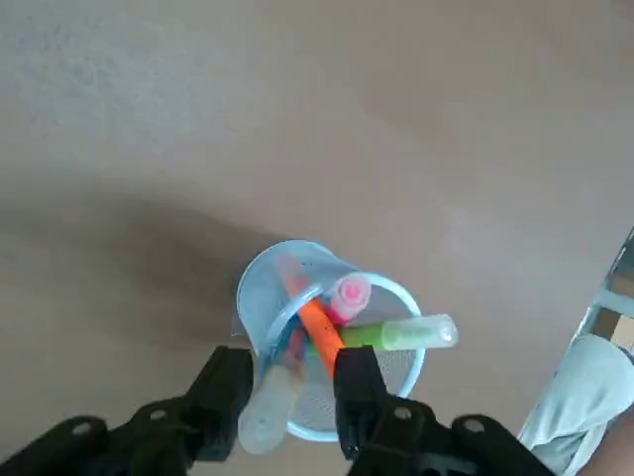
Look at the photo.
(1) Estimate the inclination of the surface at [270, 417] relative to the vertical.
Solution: Approximately 14 degrees.
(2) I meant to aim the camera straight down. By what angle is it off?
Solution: Approximately 23 degrees.
